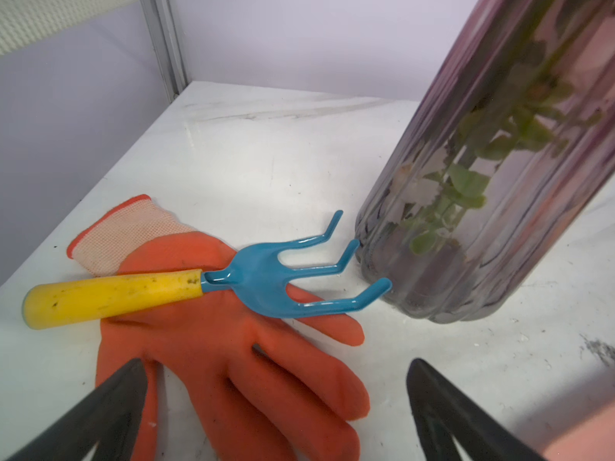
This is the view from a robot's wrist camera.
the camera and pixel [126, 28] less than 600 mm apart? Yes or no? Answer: yes
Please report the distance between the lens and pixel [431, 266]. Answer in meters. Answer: 0.145 m
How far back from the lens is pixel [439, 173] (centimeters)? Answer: 12.6 cm
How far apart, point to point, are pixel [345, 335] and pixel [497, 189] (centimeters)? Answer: 10.1 cm
